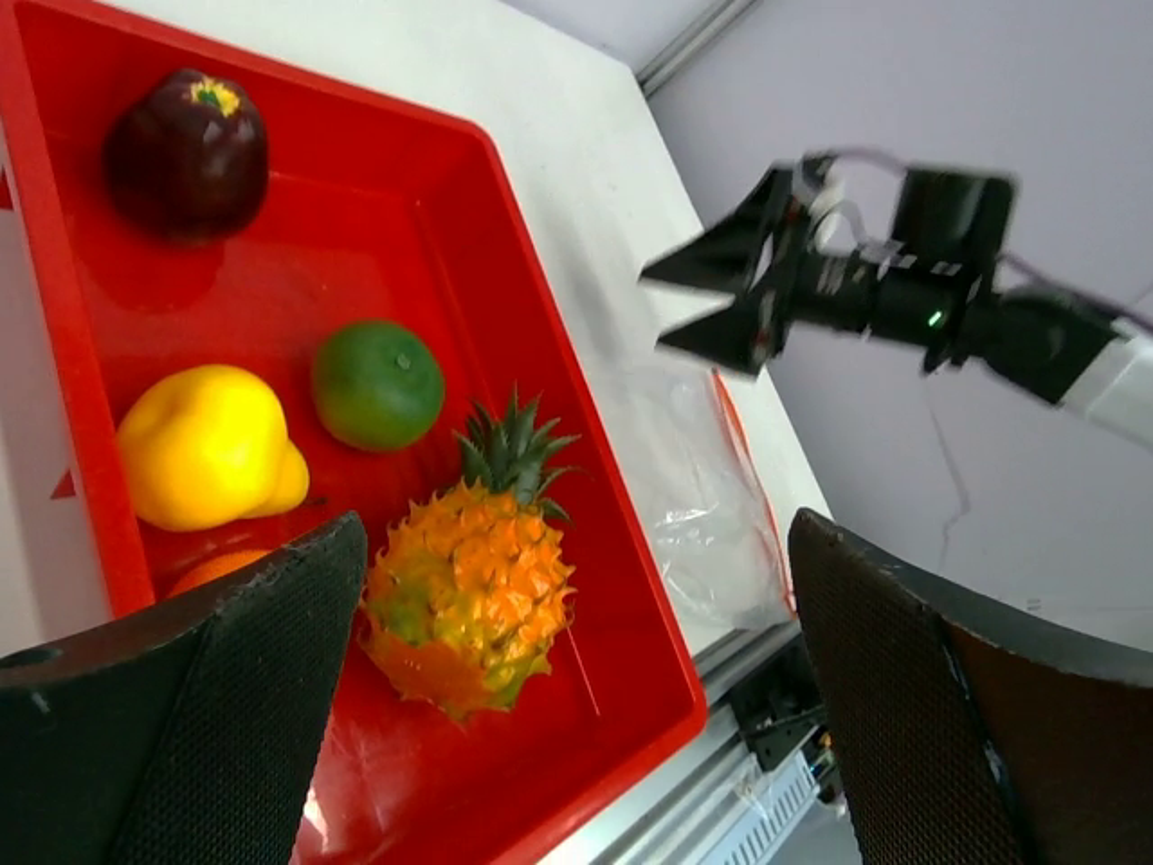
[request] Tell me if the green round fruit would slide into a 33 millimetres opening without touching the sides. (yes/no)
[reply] no
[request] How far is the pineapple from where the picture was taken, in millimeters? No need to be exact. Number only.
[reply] 309
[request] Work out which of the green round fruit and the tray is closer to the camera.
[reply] green round fruit
